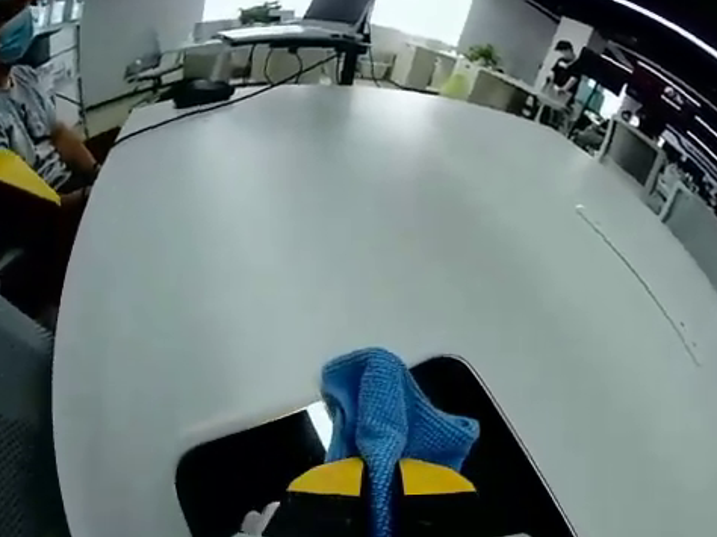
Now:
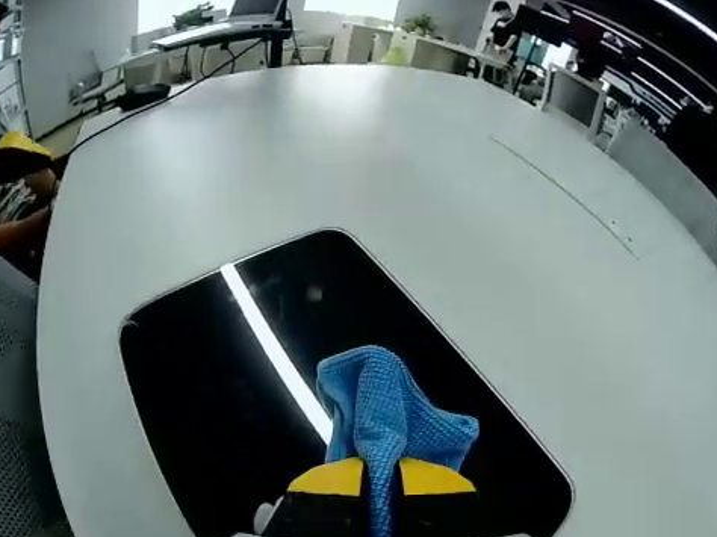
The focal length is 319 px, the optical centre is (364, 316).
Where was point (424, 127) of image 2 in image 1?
[515, 193]
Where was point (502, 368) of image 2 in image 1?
[582, 530]
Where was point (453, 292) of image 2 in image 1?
[554, 445]
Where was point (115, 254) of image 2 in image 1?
[146, 331]
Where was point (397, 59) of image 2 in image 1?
[457, 88]
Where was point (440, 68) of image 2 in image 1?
[503, 105]
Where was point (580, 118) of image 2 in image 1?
[634, 175]
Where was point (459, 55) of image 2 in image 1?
[518, 90]
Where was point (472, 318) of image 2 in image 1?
[567, 477]
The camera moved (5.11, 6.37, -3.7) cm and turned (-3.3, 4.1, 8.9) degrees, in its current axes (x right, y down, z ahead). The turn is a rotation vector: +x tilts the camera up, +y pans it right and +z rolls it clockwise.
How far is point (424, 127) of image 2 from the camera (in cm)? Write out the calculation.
In image 1: (515, 193)
Lens distortion: too large to triangulate
Depth ≈ 37.6 cm
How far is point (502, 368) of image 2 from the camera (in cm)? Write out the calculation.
In image 1: (582, 530)
Lens distortion: too large to triangulate
Depth ≈ 17.0 cm
